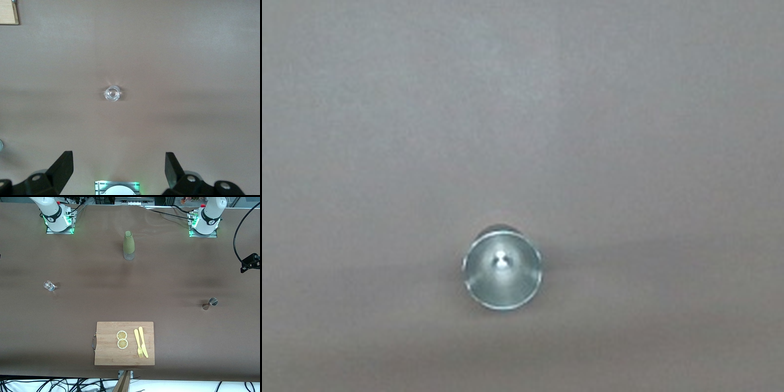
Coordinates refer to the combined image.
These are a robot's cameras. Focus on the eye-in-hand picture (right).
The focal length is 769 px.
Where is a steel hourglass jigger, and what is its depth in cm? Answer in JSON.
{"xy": [502, 270], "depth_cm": 55.1}
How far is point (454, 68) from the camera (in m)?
0.554
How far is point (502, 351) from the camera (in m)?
0.584
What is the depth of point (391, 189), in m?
0.564
